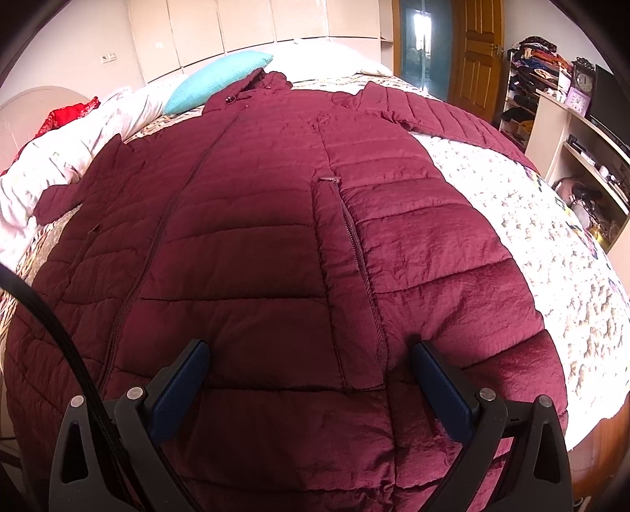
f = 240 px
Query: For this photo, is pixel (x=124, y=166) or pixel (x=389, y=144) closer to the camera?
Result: Pixel (x=389, y=144)
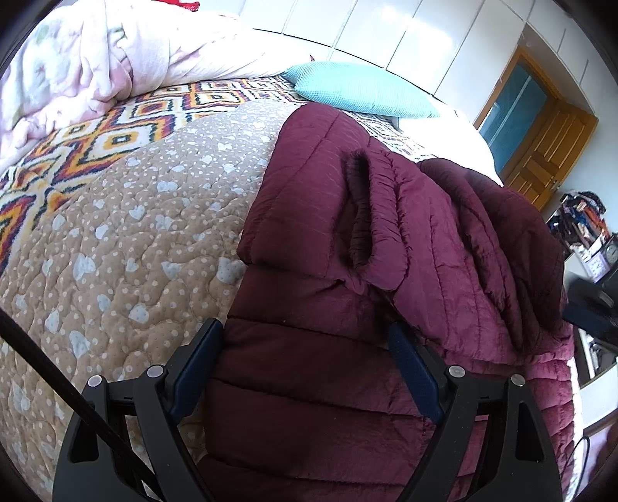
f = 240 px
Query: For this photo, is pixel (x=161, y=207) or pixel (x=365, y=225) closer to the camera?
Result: Pixel (x=365, y=225)
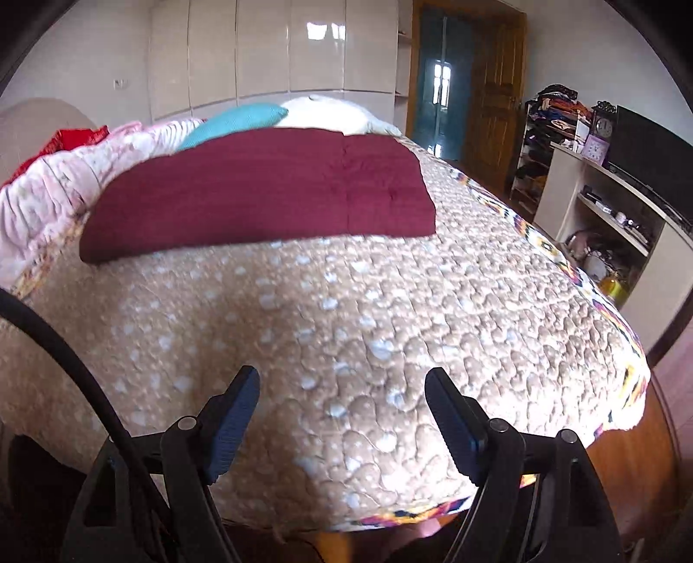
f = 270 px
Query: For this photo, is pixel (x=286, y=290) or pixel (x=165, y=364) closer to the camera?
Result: Pixel (x=165, y=364)
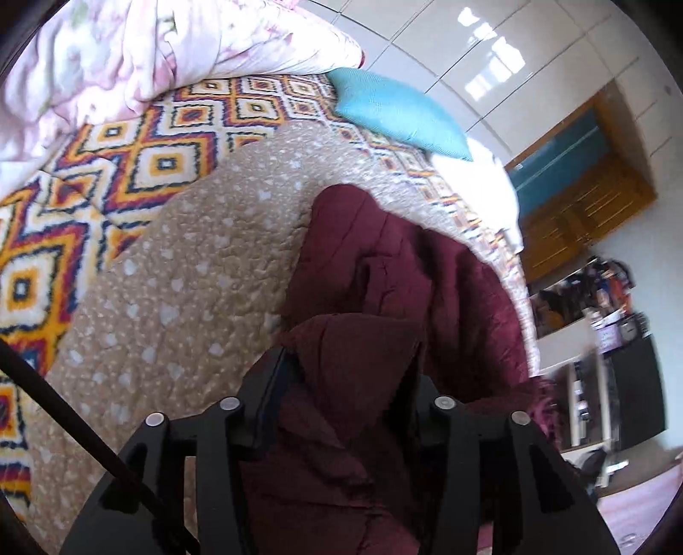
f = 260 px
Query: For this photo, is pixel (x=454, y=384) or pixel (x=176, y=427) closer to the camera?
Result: Pixel (x=176, y=427)
